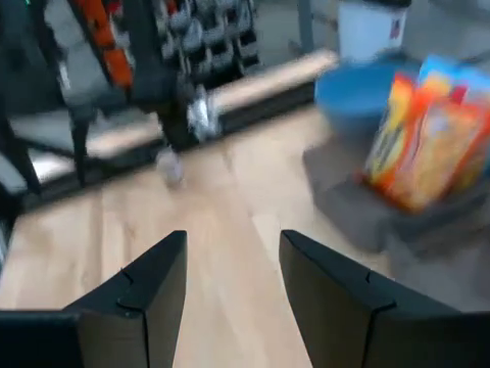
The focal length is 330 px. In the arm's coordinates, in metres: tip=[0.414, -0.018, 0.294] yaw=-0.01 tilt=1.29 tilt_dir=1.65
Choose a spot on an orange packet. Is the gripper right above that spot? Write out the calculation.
Orange packet: pixel (434, 127)
Where the gripper would land: below the picture
Gap right in the picture ≈ 0.210 m
Gap up in the picture ≈ 0.249 m
Picture right, in the arm's axes = (cos(yaw), sin(yaw)) = (cos(-0.01), sin(-0.01)) = (1.000, -0.010)
Picture up, in the arm's axes = (-sin(yaw), cos(yaw)) = (0.010, 1.000)
Move = gap right · picture right + gap up · picture up = 0.210 · (1.000, -0.010) + 0.249 · (0.010, 1.000) = (0.212, 0.247) m
New position = tip + move = (0.414, -0.018) + (0.212, 0.247) = (0.626, 0.229) m
Length of the move = √(0.212² + 0.247²) = 0.326 m
Lined up (within 0.02 m)? 0.326 ≥ 0.02, so no
